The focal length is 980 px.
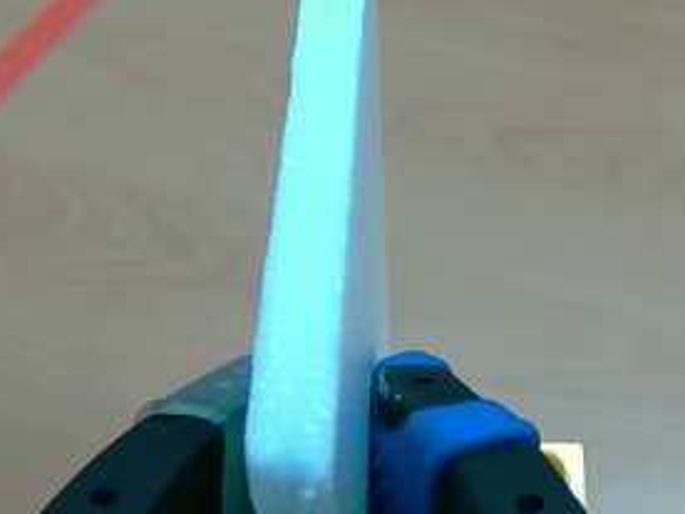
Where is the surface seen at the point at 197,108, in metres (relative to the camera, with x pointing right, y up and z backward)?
(-0.062, 0.063, -0.439)

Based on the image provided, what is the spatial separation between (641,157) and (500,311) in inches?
4.15

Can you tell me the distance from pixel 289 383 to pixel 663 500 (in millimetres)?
236

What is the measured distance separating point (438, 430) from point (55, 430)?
0.819 feet

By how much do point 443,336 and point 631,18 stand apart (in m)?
0.22

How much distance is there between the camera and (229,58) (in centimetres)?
46.4

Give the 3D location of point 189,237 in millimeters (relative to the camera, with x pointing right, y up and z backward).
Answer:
(-58, 7, -383)

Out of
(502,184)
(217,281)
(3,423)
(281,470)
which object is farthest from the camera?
(502,184)

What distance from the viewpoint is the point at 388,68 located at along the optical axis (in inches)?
17.82

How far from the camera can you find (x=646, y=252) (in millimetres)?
363

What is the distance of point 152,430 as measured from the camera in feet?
0.34

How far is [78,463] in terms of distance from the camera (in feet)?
1.03

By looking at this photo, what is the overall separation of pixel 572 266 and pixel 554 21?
16.3cm

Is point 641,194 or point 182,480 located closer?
point 182,480

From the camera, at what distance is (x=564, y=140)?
1.347 feet

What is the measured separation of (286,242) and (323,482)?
0.02 meters

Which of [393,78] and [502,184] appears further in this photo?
[393,78]

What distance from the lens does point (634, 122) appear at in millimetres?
416

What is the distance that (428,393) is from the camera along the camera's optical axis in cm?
11.0

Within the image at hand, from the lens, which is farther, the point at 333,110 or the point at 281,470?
the point at 333,110

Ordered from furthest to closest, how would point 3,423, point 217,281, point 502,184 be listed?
point 502,184 > point 217,281 > point 3,423

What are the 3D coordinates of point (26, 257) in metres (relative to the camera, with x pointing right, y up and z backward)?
(-0.118, -0.001, -0.380)

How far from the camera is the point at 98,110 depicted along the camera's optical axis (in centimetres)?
44.2
